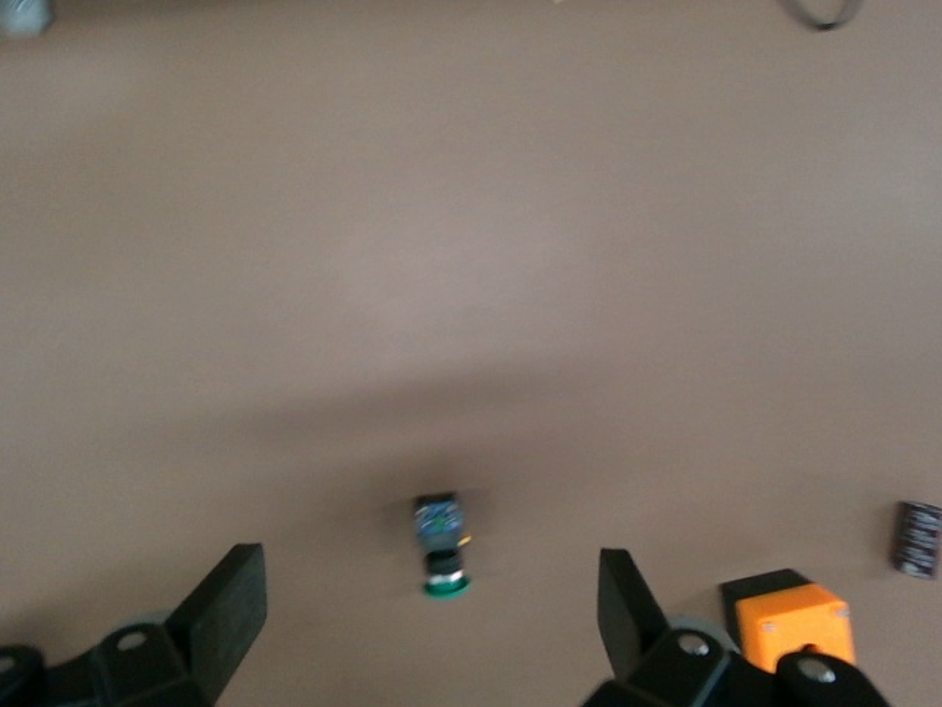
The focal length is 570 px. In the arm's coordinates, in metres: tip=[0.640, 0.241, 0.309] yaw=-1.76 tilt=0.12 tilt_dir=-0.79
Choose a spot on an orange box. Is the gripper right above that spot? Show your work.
Orange box: pixel (795, 617)
Going straight down, the gripper lands at: (433, 420)
Offset right in the picture ≈ 0.282 m
Offset up in the picture ≈ -0.156 m
Picture right, in the arm's axes = (cos(yaw), sin(yaw)) = (cos(-1.76), sin(-1.76)) = (-0.188, -0.982)
Picture up, in the arm's axes = (-sin(yaw), cos(yaw)) = (0.982, -0.188)
Move = offset right × picture right + offset up × picture up = 0.282 × (-0.188, -0.982) + (-0.156) × (0.982, -0.188) = (-0.206, -0.248) m
Goal = tip + move = (0.640, 0.241) + (-0.206, -0.248) = (0.434, -0.007) m
Distance to move = √((-0.206)² + (-0.248)²) = 0.322 m
Lined up (within 0.02 m)? 0.322 ≥ 0.02, so no
